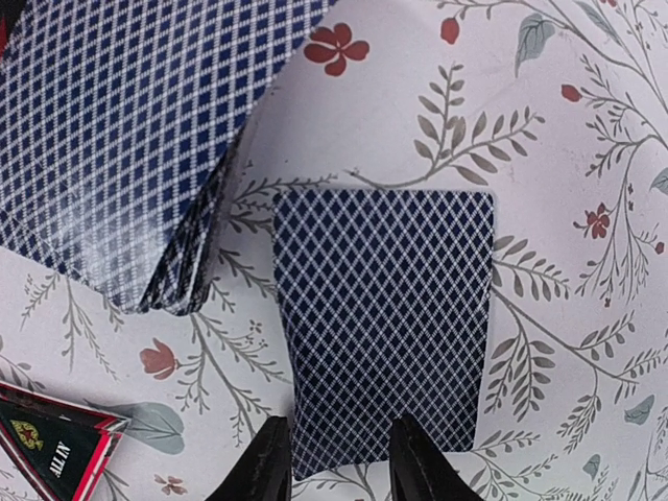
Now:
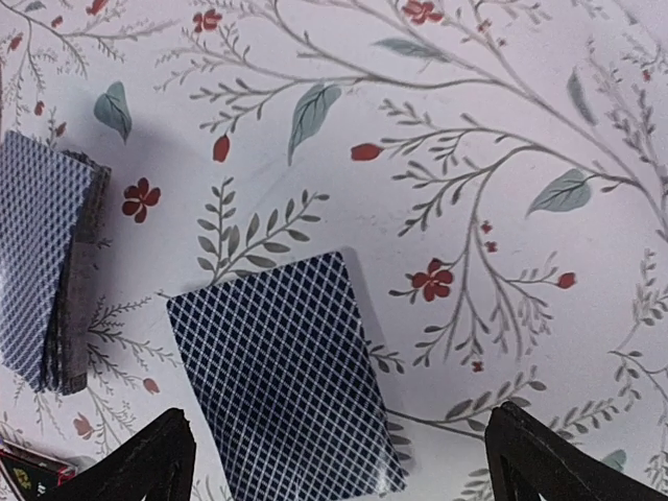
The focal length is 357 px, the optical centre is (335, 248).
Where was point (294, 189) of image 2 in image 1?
[519, 102]
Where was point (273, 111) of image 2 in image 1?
[501, 18]
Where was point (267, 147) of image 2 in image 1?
[497, 50]
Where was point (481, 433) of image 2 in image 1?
[595, 363]
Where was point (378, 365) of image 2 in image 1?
[554, 289]
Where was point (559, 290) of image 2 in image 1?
[655, 254]
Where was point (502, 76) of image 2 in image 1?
[647, 74]
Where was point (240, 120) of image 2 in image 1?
[470, 11]
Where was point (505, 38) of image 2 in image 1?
[650, 43]
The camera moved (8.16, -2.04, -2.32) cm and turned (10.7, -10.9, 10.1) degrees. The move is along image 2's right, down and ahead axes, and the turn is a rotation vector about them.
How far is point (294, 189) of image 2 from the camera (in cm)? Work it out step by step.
Same point in image 1: (519, 102)
Lens distortion: too large to triangulate
Depth ≈ 11.5 cm
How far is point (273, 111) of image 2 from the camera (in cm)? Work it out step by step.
Same point in image 1: (501, 18)
Lens distortion: too large to triangulate
Depth ≈ 11.8 cm
